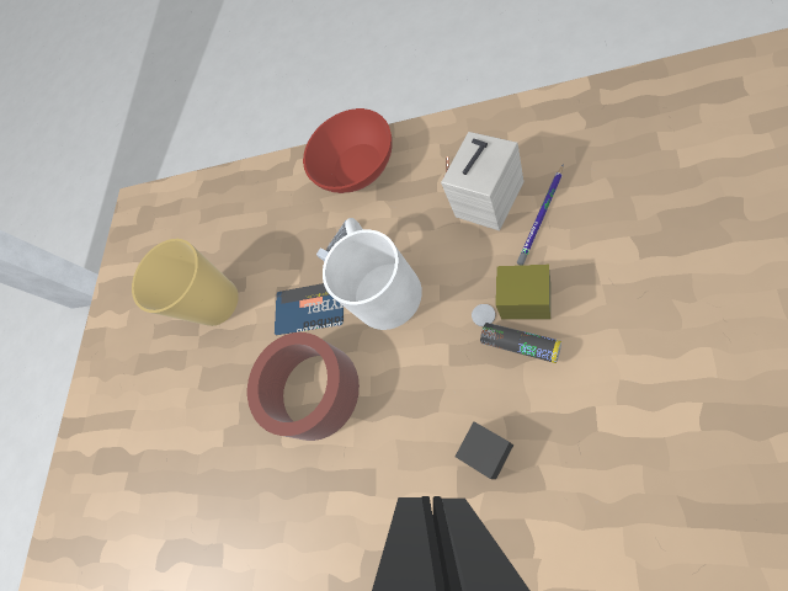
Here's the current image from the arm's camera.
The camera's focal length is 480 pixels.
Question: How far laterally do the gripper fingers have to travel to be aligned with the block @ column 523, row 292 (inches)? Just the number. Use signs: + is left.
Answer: -4.2

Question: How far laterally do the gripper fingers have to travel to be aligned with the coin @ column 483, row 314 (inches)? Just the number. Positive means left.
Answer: -3.1

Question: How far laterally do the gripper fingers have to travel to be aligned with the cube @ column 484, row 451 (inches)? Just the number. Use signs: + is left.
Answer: -2.6

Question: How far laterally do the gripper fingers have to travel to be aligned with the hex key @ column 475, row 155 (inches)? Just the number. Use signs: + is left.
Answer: -2.7

